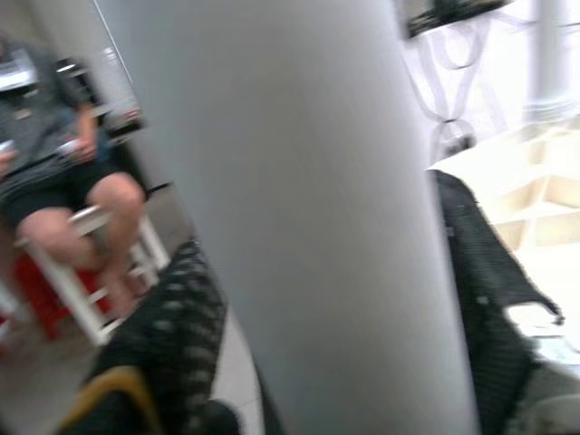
As far as I can tell, the spot at pixel column 563, row 117 is 43.4 centimetres from the camera.
The actual distance between the spot at pixel column 259, row 149 and the spot at pixel column 247, row 28 is close to 1.5 centimetres.
The camera sees the spot at pixel column 247, row 28 at a depth of 4.2 centimetres.
Along the optical axis, the spot at pixel column 547, row 92 is offset behind the spot at pixel column 320, row 84 by 37.9 centimetres.
As far as I can tell, the spot at pixel column 206, row 410 is 6.0 centimetres from the camera.
